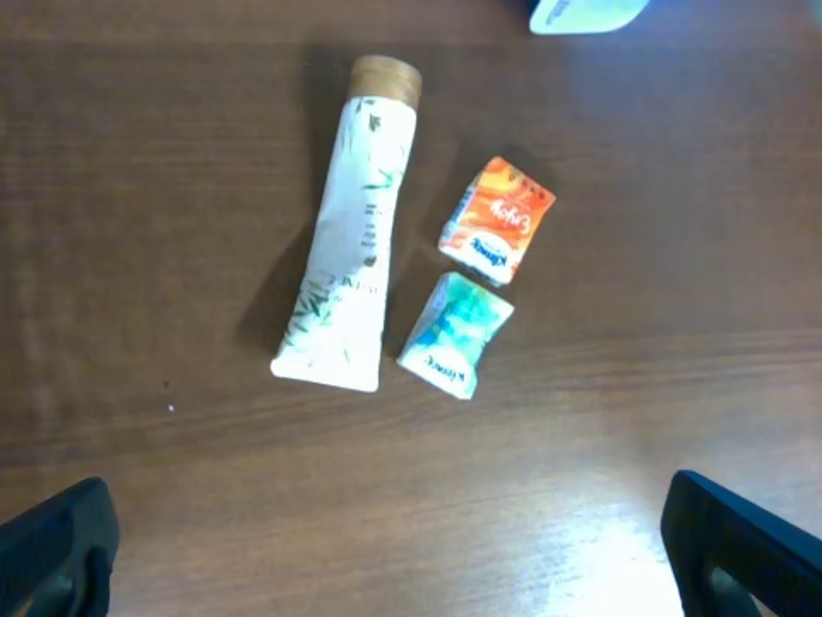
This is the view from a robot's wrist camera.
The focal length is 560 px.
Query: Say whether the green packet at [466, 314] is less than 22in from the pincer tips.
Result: yes
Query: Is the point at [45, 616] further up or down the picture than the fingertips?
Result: down
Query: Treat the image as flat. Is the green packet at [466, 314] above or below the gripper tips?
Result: above
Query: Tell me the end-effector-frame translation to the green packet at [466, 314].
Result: 1.9in to the right, 3.6in down and 10.1in forward
